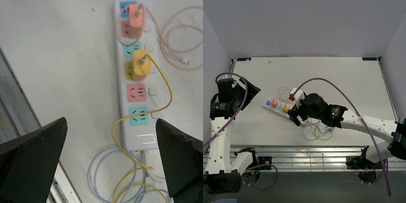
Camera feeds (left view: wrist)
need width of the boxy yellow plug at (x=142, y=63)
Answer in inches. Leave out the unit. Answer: 1.1
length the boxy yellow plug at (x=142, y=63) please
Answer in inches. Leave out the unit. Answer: 2.1
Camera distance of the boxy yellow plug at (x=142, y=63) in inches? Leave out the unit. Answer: 10.2
